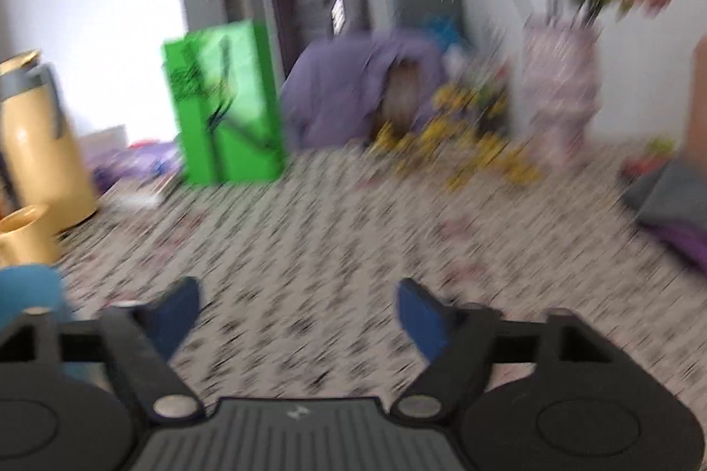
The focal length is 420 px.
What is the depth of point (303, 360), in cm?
33.5
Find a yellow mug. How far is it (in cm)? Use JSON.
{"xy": [24, 238], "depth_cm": 50.0}
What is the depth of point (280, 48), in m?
4.920
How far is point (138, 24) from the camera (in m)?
2.788
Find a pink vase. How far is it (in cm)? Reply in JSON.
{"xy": [560, 72], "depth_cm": 52.1}
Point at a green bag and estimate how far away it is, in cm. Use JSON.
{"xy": [219, 70], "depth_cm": 66.2}
